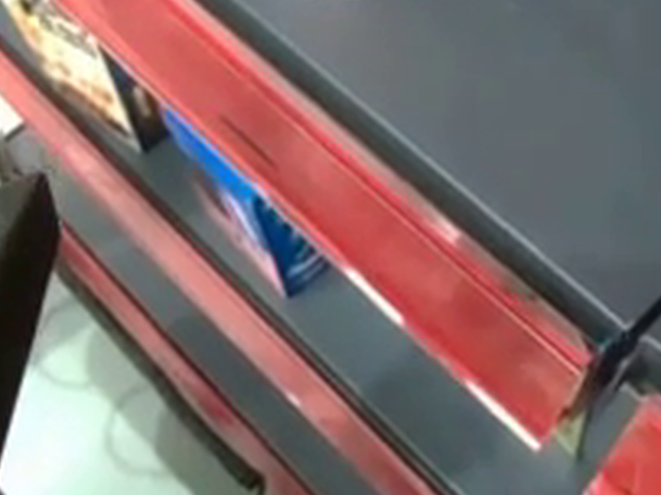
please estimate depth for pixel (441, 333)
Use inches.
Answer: 11.6in
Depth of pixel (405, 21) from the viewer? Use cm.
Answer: 30.8cm
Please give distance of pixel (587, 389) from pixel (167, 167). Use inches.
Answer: 21.8in
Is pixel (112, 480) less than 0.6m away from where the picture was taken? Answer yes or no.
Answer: no
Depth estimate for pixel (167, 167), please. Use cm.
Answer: 77.8cm
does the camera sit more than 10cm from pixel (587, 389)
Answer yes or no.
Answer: yes
